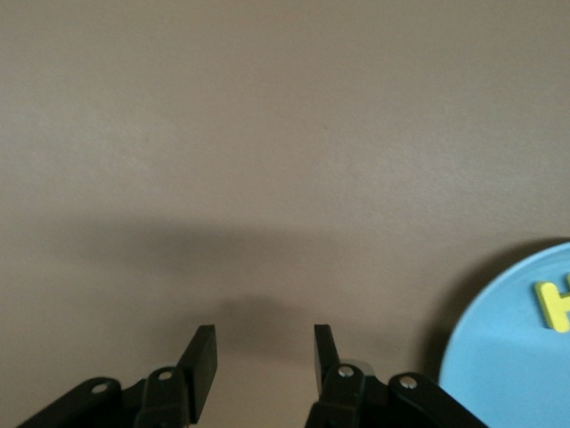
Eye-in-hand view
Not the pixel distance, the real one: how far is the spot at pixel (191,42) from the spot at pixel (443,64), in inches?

Approximately 7 in.

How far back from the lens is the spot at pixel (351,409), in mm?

I'd say 89 mm.

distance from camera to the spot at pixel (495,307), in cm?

About 22 cm from the camera.

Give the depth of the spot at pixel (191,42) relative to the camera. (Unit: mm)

Roughly 241 mm.

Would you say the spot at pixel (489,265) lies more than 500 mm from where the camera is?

no

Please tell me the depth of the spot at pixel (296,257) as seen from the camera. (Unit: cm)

Looks like 24 cm.

